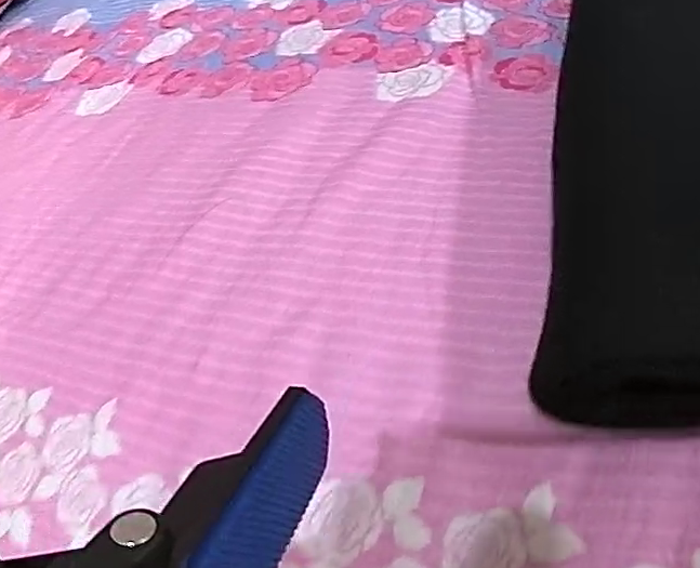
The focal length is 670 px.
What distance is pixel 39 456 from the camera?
210 mm

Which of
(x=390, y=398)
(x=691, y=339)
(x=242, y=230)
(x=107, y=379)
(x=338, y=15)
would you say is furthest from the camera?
(x=338, y=15)

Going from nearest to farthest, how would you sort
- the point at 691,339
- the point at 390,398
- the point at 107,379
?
the point at 691,339 → the point at 390,398 → the point at 107,379

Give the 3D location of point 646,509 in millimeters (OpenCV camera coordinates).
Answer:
(70, 58, 148)

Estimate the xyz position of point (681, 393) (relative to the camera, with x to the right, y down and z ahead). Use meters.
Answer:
(0.076, 0.028, 0.141)

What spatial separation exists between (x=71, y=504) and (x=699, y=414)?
7.42 inches

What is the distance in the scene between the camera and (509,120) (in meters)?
0.259

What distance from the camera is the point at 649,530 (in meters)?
0.144

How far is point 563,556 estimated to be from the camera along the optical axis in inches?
5.80

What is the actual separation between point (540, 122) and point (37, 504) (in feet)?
0.781

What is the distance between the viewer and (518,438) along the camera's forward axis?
0.171 metres

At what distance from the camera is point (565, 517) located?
153 millimetres

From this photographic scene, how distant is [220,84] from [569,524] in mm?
276

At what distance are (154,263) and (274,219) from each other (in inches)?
2.04

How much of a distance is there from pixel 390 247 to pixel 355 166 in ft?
0.153

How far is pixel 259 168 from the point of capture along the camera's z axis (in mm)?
276

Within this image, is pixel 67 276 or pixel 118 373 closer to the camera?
pixel 118 373

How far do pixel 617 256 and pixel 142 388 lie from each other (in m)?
0.157

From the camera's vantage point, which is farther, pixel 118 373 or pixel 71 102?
pixel 71 102

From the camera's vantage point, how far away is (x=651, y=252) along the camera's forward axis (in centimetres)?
13.9

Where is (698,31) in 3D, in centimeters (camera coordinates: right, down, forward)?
(10.8, -8.0, 17.8)

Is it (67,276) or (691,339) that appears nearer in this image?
(691,339)

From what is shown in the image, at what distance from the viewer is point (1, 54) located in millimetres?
465
